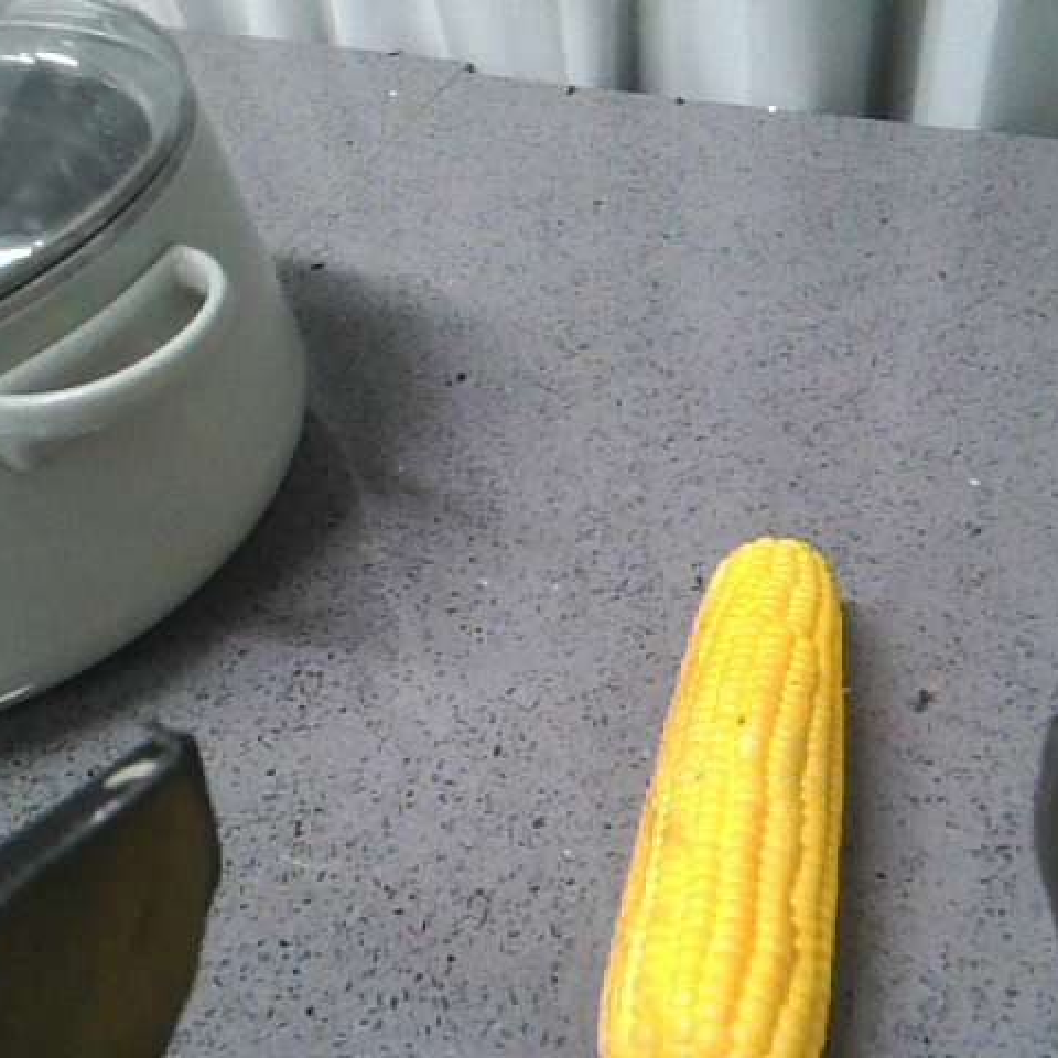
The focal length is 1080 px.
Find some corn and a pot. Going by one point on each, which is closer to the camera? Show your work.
Corn: at (726, 931), depth ≈ 23.4 cm
Pot: at (104, 347), depth ≈ 27.7 cm
Compare the depths: 23.4 < 27.7
Closer: corn
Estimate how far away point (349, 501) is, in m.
0.398
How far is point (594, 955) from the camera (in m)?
0.279
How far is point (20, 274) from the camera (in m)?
0.261
